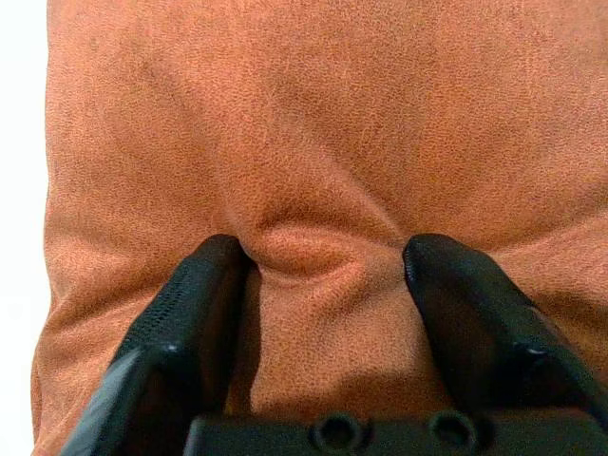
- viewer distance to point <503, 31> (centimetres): 9.2
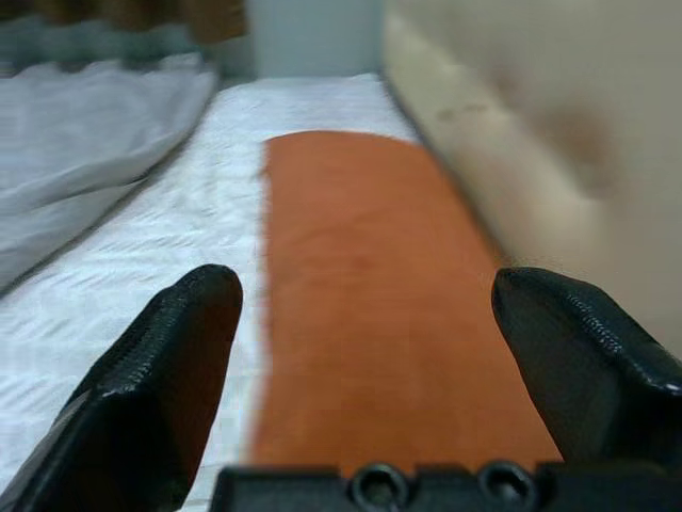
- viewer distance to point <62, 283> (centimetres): 46.2
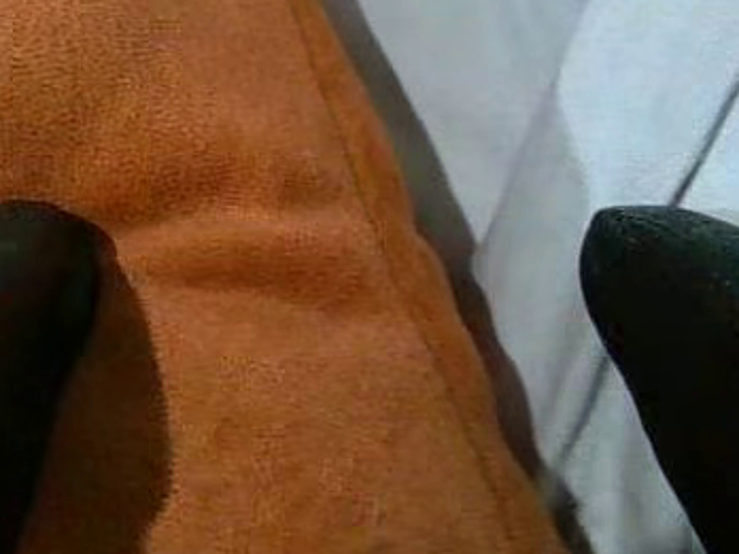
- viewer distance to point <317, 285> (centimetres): 10.4
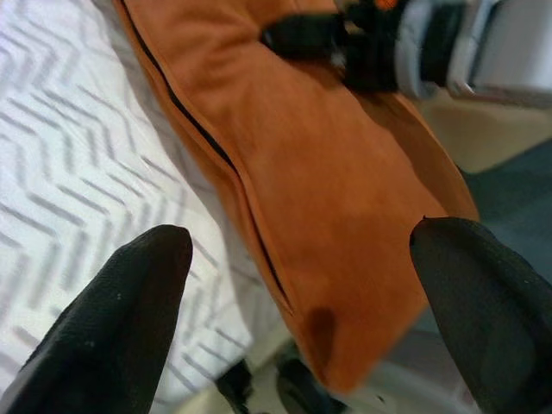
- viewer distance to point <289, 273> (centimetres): 18.7
